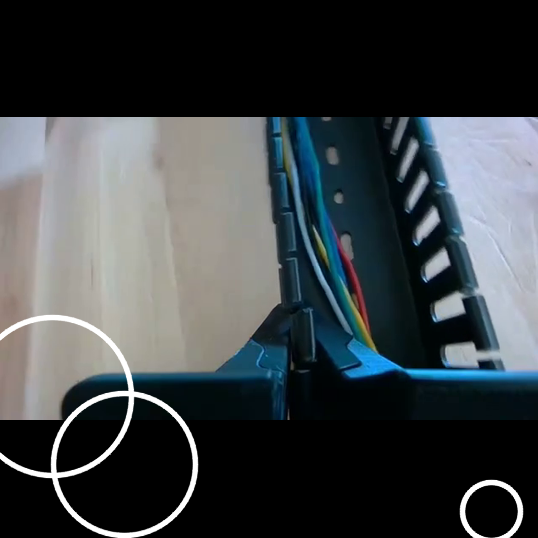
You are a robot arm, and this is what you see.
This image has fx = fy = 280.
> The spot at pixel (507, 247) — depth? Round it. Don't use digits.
four inches
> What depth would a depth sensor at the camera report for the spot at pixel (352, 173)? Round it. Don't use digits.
six inches
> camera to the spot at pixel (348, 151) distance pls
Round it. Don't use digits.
six inches
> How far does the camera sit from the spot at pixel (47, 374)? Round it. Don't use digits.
five inches
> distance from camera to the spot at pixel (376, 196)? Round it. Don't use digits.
five inches
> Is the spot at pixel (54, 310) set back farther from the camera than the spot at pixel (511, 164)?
yes
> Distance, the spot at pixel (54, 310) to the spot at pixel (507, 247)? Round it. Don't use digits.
eight inches
